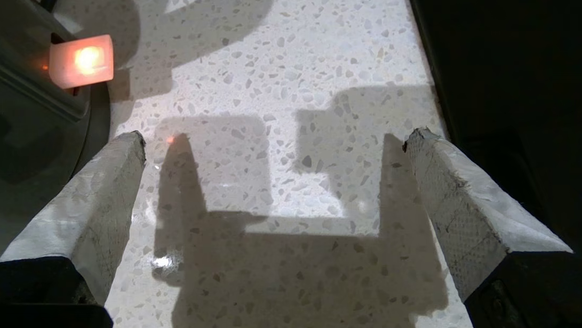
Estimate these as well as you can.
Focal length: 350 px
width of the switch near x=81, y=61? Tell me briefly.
It's about 2.3cm across.
